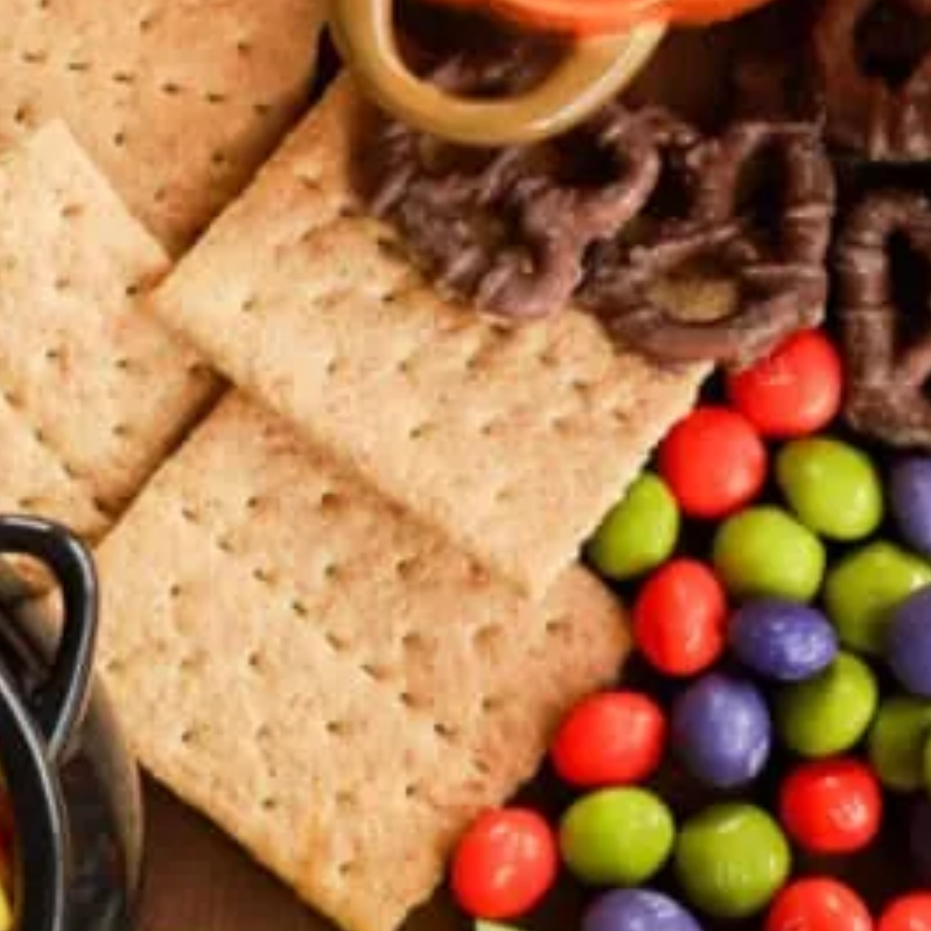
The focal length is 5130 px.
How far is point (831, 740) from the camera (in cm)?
64.0
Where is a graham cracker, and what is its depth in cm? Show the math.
Position in the image: (330, 666)
Endpoints: (127, 512), (498, 799)
Apparent size = sqrt((498 - 127)^2 + (799 - 512)^2) = 469 px
Physical size: about 5.8 cm
Distance = focal length * physical size / apparent size = 5130 * 5.8 / 469 = 63.4 cm
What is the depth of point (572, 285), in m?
0.635
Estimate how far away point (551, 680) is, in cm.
64.4
